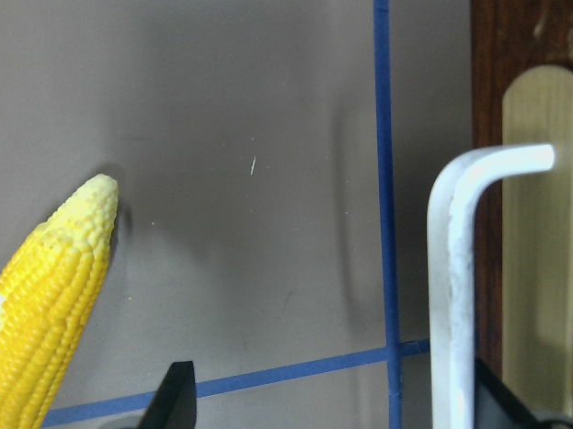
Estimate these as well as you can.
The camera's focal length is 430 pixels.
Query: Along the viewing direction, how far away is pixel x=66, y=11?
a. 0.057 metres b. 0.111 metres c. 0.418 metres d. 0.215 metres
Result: d
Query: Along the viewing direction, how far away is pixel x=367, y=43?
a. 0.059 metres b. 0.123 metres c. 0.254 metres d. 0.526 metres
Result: c
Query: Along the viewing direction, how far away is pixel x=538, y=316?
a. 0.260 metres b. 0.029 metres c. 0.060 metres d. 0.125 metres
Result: d
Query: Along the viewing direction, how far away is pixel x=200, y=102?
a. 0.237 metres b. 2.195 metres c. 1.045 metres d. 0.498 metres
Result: a
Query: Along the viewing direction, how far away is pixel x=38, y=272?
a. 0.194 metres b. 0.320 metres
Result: a
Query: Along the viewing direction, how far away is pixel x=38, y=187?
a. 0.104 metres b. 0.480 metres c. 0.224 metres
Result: c
